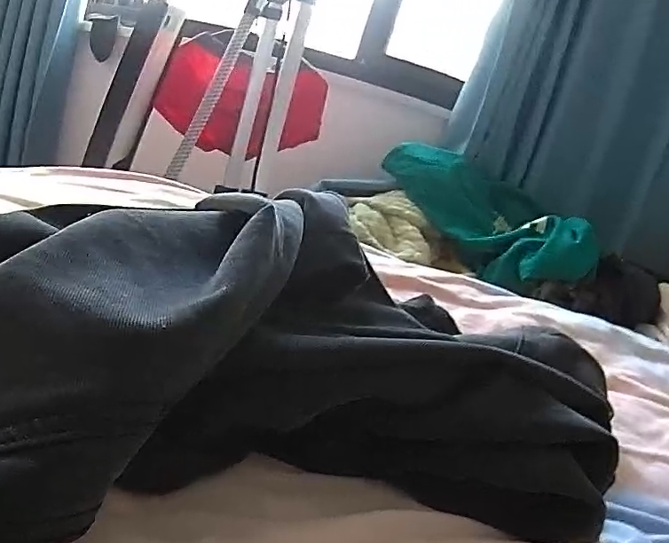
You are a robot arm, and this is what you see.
the spot at (531, 226) depth (from camera): 1.51m
the spot at (405, 510) distance from the black garment at (38, 365): 0.19m
spatial distance the spot at (233, 0) to the spot at (328, 52): 0.32m
the spot at (405, 510) distance from viewpoint: 0.31m
nearer of the spot at (517, 143) and the black garment at (38, 365): the black garment at (38, 365)
depth reading for the spot at (328, 52): 1.85m
